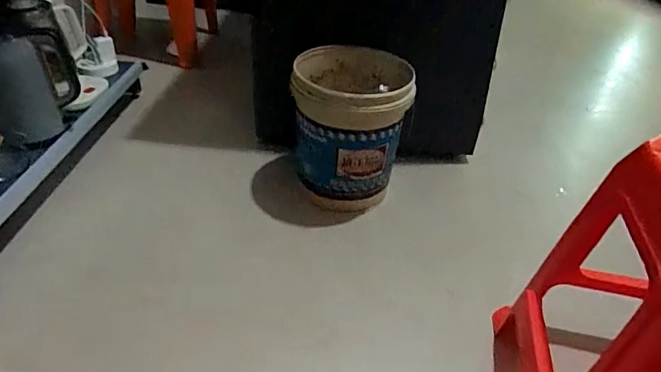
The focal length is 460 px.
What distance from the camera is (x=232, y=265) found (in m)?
1.092

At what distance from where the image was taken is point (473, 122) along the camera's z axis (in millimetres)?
1304

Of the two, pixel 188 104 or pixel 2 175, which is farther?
pixel 188 104

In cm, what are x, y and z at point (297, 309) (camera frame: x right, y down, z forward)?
(-7.6, 28.0, 105.1)

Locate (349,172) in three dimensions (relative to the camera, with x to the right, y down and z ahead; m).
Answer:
(0.043, -0.030, 1.063)

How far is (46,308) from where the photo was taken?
1.003 meters

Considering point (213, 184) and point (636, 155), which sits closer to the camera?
point (636, 155)

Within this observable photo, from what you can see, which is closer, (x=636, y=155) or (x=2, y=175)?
(x=636, y=155)

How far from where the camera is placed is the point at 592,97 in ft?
6.749

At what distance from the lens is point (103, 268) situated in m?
1.077

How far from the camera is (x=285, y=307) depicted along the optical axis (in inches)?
41.59

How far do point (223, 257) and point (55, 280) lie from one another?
0.367 meters

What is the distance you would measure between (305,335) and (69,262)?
22.20 inches

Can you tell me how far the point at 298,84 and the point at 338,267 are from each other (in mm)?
430

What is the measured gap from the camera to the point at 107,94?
1.190m

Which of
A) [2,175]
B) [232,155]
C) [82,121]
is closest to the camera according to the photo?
[2,175]

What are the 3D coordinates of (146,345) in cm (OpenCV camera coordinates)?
(-40.5, 35.0, 101.9)

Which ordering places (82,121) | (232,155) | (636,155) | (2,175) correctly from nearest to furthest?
(636,155)
(2,175)
(82,121)
(232,155)

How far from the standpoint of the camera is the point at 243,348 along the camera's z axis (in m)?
1.027

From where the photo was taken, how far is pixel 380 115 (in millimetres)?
992

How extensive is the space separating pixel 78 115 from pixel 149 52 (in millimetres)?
932

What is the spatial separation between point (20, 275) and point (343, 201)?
2.395 feet

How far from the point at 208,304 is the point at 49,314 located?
0.333 m
